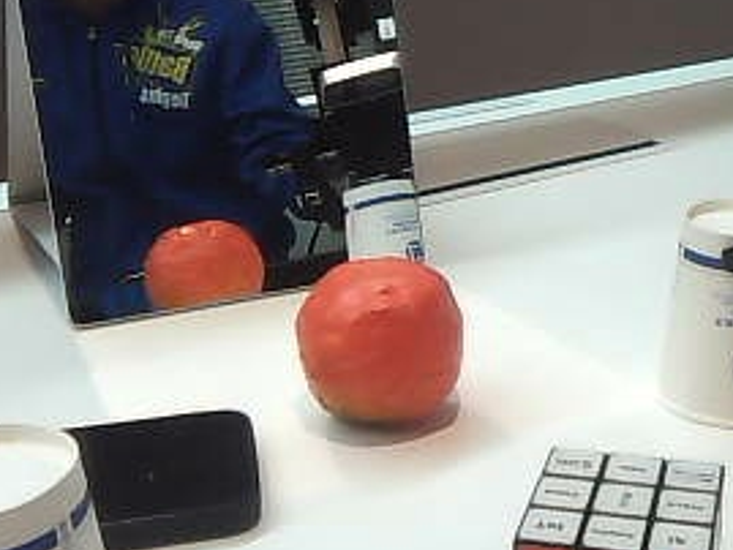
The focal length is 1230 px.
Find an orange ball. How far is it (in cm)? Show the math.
Pixel: (203, 262)
Endpoints: (145, 273), (260, 251)
Size in pixels = sqrt((260 - 145)^2 + (273 - 251)^2) = 117 px
Physical size: about 6.0 cm
Depth = focal length * physical size / size in pixels = 1230 * 6.0 / 117 = 63.1 cm
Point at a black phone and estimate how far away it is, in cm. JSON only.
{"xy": [170, 475], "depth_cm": 47.6}
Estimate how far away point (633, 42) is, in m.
1.105
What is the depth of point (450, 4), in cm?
96.3
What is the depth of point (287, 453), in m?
0.512
